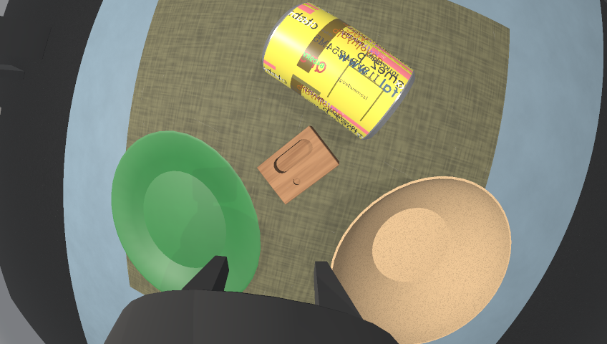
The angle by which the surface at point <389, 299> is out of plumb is 39 deg.
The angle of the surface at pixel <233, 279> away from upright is 64 deg.
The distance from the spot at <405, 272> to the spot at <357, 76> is 21.3 centimeters.
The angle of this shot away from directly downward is 12 deg.
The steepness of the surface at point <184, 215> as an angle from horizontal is 0 deg.
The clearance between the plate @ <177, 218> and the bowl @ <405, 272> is 8.2 centimeters.
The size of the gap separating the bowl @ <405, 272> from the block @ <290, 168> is 4.8 centimeters.
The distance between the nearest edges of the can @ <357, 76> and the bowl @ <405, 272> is 4.3 centimeters.
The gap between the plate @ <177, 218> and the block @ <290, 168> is 2.1 centimeters.
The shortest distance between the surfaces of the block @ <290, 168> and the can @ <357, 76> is 1.8 centimeters.
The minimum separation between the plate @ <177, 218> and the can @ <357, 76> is 9.0 centimeters.
